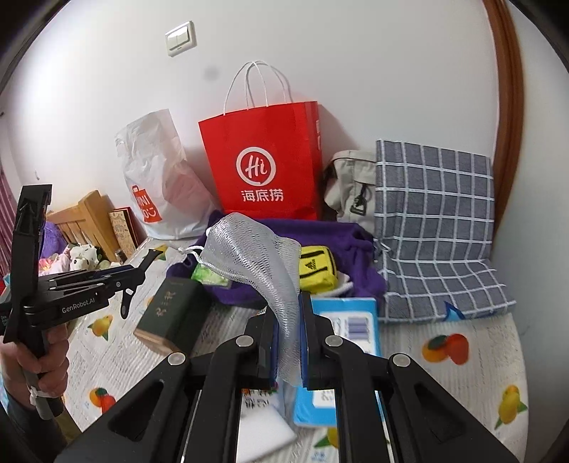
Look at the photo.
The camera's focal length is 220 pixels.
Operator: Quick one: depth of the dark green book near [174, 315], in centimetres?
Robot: 26 cm
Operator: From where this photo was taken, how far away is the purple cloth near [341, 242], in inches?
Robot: 17 in
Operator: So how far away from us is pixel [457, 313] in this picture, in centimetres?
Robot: 24 cm
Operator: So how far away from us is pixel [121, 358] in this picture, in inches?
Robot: 10 in
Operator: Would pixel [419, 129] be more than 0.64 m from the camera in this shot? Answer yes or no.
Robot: no
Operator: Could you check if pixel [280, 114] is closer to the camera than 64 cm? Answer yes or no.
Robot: yes
